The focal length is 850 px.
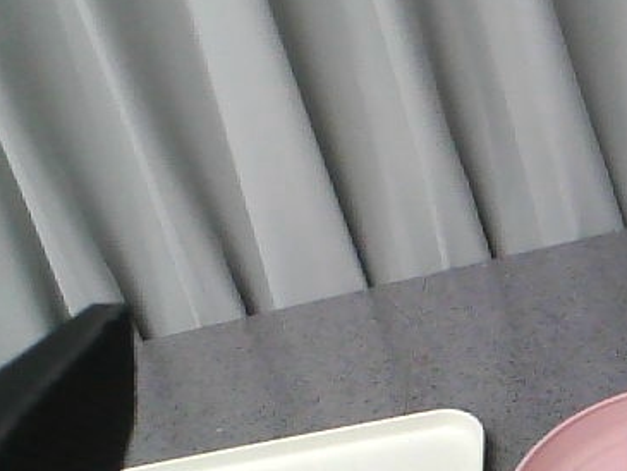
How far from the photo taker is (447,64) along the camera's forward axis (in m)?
0.770

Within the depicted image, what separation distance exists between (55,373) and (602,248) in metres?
0.728

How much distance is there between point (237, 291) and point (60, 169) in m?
0.215

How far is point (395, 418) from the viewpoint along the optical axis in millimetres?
595

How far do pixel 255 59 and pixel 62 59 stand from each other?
198 mm

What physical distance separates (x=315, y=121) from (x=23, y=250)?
0.350 metres

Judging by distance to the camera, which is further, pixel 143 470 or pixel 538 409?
pixel 143 470

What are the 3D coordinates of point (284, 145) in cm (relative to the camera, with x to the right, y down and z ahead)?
(-2.8, -8.6, 81.0)

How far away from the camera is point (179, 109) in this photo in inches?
32.83

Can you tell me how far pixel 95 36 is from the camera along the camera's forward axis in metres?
0.794

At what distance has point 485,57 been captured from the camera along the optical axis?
2.516 ft

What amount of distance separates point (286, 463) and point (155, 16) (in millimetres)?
432

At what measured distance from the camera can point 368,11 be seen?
0.758 m

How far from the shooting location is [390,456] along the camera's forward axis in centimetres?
57.6

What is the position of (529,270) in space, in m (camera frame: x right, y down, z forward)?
(0.199, 0.033, 0.776)

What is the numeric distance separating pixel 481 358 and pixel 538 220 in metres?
0.206

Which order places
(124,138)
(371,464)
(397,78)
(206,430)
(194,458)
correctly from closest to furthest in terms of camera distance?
1. (371,464)
2. (194,458)
3. (206,430)
4. (397,78)
5. (124,138)

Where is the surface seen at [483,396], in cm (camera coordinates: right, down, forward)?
(12.1, 11.4, 61.2)

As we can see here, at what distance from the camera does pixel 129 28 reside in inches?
31.72

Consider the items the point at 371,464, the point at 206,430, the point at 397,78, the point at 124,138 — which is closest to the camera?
the point at 371,464

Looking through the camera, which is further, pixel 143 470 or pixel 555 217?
pixel 555 217

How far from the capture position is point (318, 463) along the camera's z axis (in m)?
0.597

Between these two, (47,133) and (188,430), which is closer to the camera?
(188,430)
